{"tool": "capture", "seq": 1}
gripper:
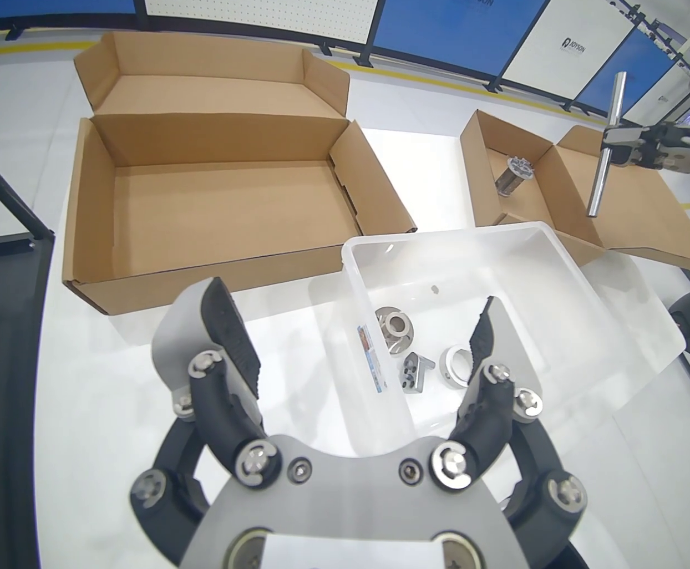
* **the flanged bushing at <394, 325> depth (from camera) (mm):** 306
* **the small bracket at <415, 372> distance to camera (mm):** 285
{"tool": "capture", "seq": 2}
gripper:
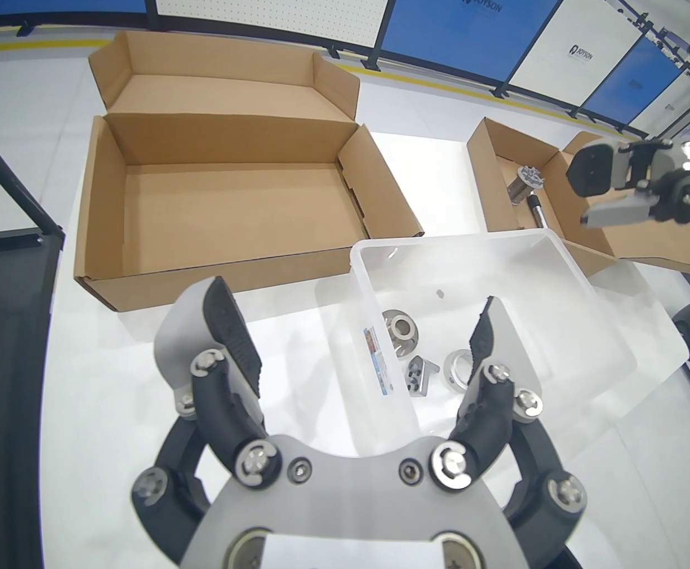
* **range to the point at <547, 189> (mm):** 578
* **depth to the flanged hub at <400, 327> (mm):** 310
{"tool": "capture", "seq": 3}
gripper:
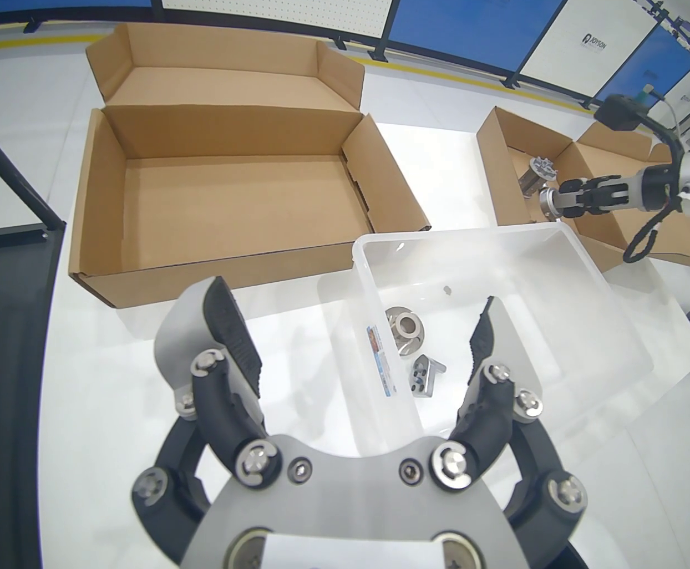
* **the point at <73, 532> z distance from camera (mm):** 166
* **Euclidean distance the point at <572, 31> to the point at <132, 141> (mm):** 3089
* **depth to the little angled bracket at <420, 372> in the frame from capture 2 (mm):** 289
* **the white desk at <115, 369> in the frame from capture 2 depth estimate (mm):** 227
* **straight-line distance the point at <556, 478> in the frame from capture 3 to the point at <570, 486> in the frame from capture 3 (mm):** 4
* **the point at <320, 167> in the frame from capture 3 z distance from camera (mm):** 398
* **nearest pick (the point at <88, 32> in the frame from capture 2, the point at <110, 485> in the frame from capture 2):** point at <110, 485> in the frame from capture 2
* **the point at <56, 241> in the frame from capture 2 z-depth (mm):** 459
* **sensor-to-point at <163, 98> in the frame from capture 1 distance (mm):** 326
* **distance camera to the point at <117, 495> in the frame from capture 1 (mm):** 187
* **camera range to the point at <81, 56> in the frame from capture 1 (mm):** 262
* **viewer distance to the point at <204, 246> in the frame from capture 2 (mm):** 305
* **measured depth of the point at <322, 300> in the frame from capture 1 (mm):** 311
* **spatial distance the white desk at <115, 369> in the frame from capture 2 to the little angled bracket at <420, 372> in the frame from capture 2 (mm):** 297
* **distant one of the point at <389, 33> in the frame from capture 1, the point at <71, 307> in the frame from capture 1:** point at <389, 33> in the frame from capture 1
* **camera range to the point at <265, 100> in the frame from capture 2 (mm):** 386
